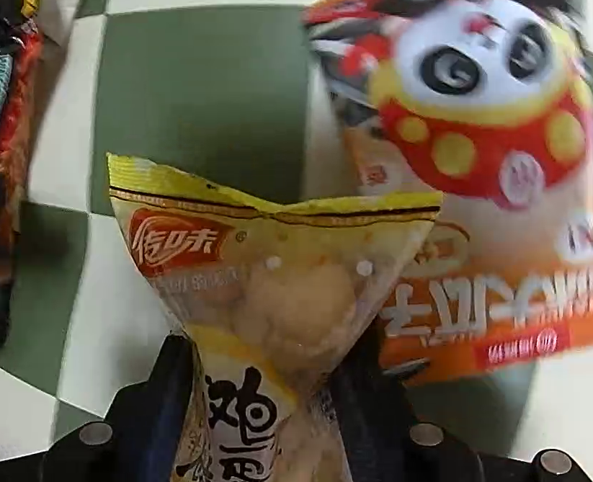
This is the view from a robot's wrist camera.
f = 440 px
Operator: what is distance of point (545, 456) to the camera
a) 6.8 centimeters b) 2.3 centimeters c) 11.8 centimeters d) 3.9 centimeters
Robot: a)
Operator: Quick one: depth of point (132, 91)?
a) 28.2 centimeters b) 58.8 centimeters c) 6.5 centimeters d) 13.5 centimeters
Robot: d)
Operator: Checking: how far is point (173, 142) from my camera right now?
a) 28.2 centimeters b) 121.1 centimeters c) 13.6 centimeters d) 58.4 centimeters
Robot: c)
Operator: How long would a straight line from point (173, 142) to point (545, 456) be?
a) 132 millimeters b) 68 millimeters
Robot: a)
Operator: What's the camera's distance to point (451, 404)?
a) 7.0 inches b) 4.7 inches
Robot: b)
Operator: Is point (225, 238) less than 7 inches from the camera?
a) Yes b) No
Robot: a)
